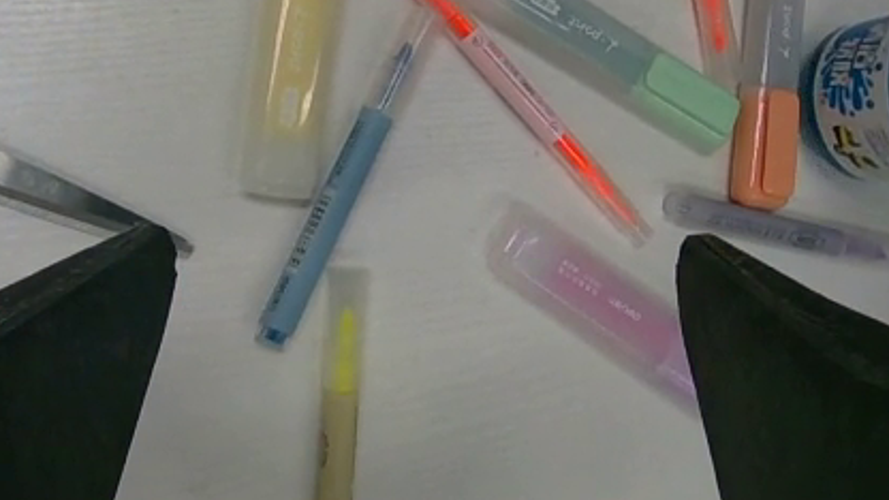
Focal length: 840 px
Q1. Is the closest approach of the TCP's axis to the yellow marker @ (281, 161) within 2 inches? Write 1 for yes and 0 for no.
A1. 0

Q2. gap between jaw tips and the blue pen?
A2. About 4.6 inches from the blue pen.

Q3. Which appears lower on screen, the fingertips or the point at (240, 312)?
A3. The point at (240, 312) is lower in the photo.

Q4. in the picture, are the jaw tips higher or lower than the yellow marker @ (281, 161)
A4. The jaw tips are lower in the picture.

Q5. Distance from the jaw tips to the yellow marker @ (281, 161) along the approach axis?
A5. Close to 3.1 inches.

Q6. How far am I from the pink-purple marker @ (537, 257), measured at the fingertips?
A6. Distance is 5.5 inches.

